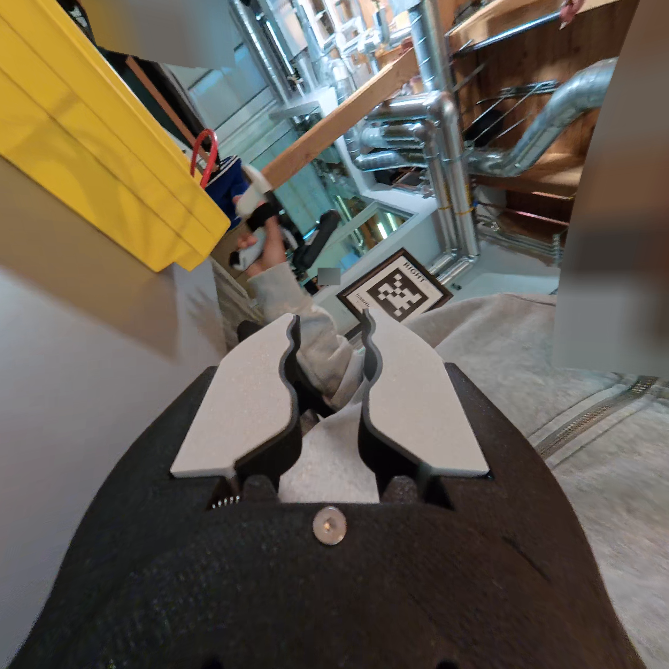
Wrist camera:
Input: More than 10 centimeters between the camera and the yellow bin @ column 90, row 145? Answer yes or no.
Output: Yes.
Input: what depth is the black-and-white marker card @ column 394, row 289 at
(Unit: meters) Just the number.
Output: 0.939
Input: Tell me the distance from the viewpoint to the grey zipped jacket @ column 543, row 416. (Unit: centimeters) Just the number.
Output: 26.5
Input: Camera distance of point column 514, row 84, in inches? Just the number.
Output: 100.6
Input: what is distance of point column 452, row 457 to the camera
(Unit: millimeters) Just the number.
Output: 65
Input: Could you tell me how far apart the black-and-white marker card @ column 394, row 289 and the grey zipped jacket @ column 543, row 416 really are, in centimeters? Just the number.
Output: 71.2
